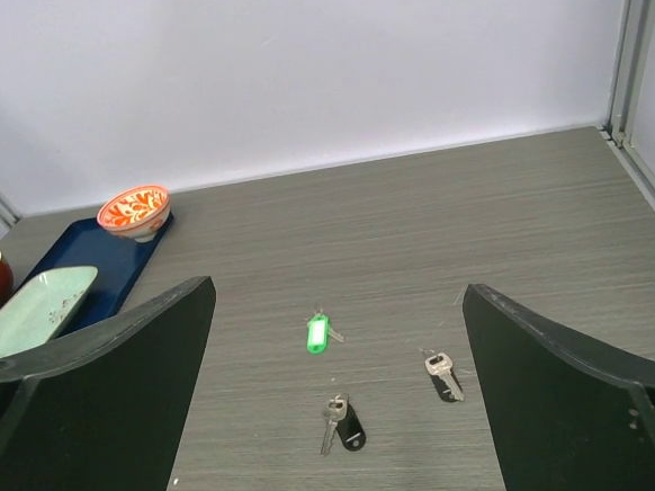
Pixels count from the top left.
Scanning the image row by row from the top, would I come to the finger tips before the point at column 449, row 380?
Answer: yes
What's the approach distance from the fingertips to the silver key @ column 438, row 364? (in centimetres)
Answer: 9.9
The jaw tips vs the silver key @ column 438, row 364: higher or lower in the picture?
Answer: higher
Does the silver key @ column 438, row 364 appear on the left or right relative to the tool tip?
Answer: right
